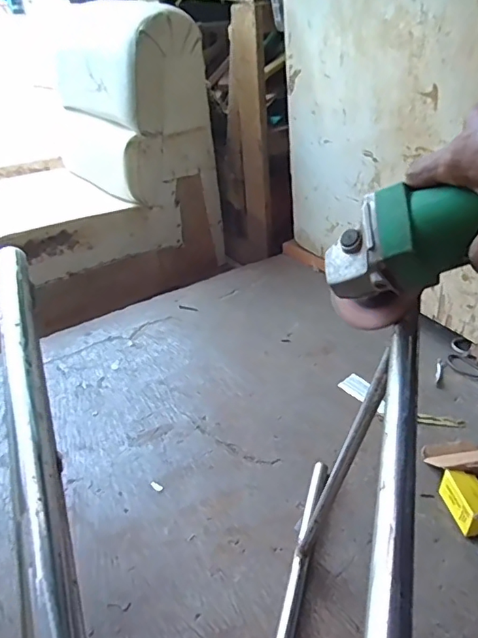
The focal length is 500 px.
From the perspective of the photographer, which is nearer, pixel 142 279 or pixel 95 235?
pixel 95 235

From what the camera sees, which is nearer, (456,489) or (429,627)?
(429,627)

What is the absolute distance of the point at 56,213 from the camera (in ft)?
4.809

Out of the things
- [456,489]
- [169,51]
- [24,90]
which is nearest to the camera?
[456,489]

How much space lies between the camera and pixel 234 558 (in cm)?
67.6

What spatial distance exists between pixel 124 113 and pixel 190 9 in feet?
2.148

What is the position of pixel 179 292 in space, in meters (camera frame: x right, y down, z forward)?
(-0.147, -0.063, 1.259)

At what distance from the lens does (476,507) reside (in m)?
0.659

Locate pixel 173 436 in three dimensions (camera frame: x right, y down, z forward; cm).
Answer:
(-11.4, 20.9, 87.9)

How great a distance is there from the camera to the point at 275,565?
662mm

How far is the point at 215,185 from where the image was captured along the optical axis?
1.501 meters

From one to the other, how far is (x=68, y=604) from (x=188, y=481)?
1.959ft

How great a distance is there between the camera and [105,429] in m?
0.908

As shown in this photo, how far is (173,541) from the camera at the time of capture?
0.710 metres

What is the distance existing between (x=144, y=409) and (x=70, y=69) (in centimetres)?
103.1

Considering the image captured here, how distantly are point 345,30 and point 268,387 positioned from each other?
68.3 cm

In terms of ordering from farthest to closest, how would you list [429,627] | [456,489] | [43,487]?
[456,489], [429,627], [43,487]

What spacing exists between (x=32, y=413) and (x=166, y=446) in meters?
0.601

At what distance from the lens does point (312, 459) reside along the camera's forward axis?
2.594 ft

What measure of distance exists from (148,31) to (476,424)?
1.096 meters

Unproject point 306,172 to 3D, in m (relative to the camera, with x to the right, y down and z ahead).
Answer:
(0.162, -0.346, 1.194)

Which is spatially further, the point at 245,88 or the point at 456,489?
the point at 245,88

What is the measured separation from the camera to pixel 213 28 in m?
1.695
